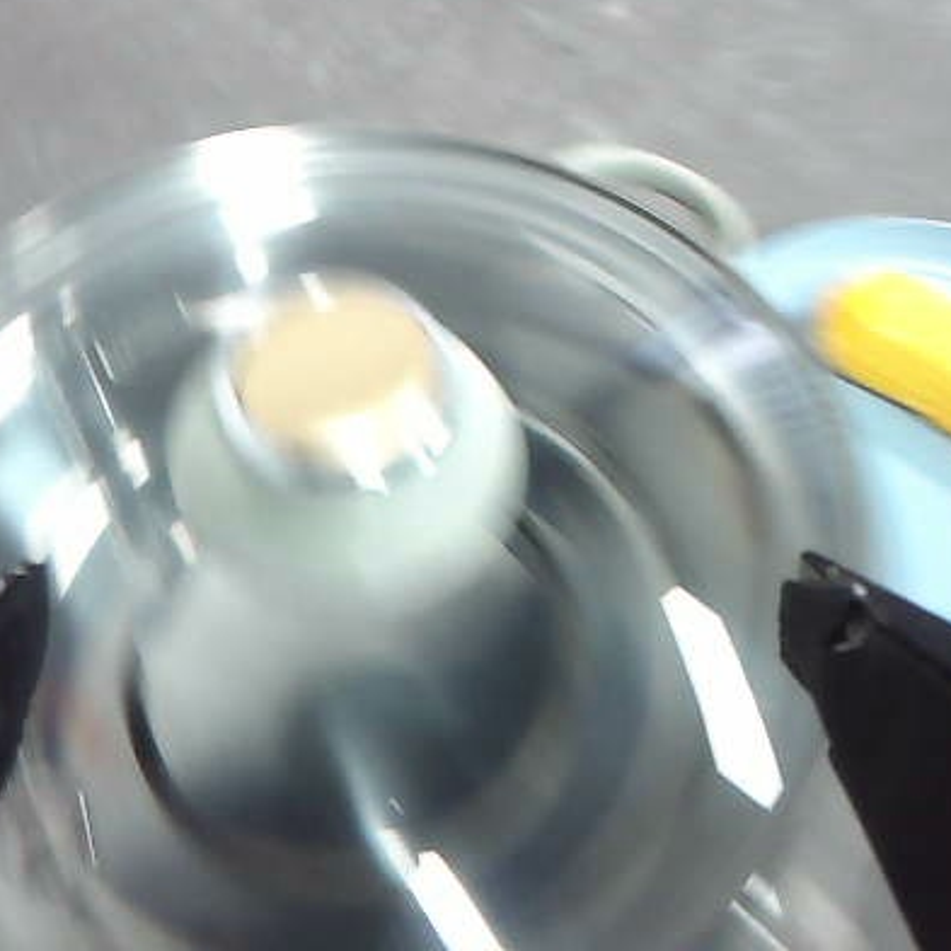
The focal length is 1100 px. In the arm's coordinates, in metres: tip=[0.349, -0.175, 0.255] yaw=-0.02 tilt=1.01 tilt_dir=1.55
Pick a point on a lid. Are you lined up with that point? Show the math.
Lid: at (417, 477)
Spot straight below the gripper: (428, 924)
Gap right in the image ~ -0.001 m
Gap up in the image ~ 0.059 m
Image right, in the arm's axes = (cos(yaw), sin(yaw)) = (cos(-0.02), sin(-0.02)) = (1.000, -0.020)
Image up, in the arm's axes = (-sin(yaw), cos(yaw)) = (0.020, 1.000)
Move = gap right * image right + gap up * image up = -0.001 * (1.000, -0.020) + 0.059 * (0.020, 1.000) = (0.000, 0.059) m
Goal = tip + move = (0.349, -0.175) + (0.000, 0.059) = (0.349, -0.116) m
Length of the move = sqrt(0.000**2 + 0.059**2) = 0.059 m
Lined up (within 0.02 m)? 0.059 >= 0.02, so no
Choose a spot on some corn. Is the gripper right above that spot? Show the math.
Corn: at (896, 335)
Spot straight below the gripper: (428, 924)
Gap right in the image ~ 0.173 m
Gap up in the image ~ 0.195 m
Image right, in the arm's axes = (cos(yaw), sin(yaw)) = (cos(-0.02), sin(-0.02)) = (1.000, -0.020)
Image up, in the arm's axes = (-sin(yaw), cos(yaw)) = (0.020, 1.000)
Move = gap right * image right + gap up * image up = 0.173 * (1.000, -0.020) + 0.195 * (0.020, 1.000) = (0.177, 0.192) m
Goal = tip + move = (0.349, -0.175) + (0.177, 0.192) = (0.526, 0.017) m
Length of the move = sqrt(0.177**2 + 0.192**2) = 0.261 m
Lined up (within 0.02 m)? 0.261 >= 0.02, so no
